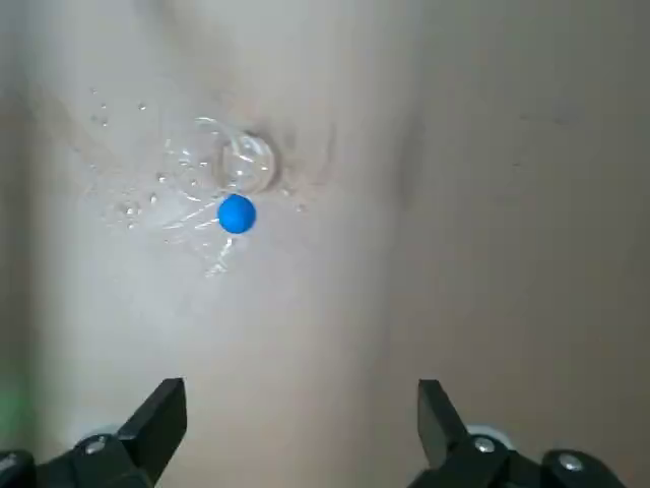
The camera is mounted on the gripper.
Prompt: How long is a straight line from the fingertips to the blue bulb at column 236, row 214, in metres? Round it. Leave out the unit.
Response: 0.21

